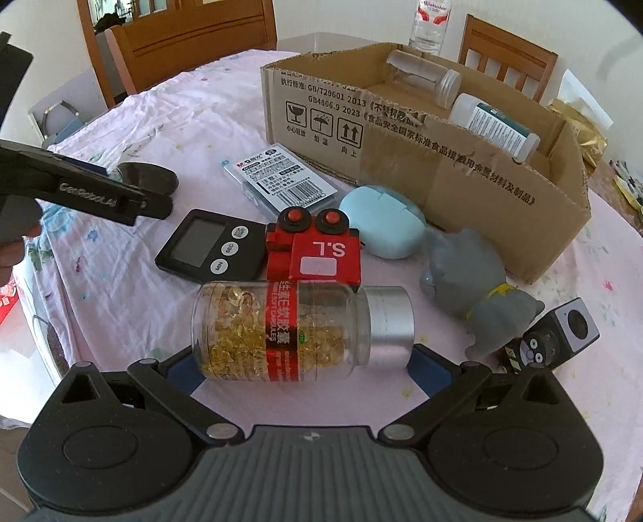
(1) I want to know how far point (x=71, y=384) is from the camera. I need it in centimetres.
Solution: 6.1 cm
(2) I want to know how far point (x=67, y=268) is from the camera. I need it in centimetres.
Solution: 17.1 cm
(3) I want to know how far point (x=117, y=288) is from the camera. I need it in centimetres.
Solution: 16.5 cm
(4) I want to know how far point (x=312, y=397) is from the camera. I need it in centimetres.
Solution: 13.7 cm
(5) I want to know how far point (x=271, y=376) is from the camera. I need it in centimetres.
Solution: 11.7 cm
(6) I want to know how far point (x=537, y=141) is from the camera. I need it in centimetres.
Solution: 18.9 cm
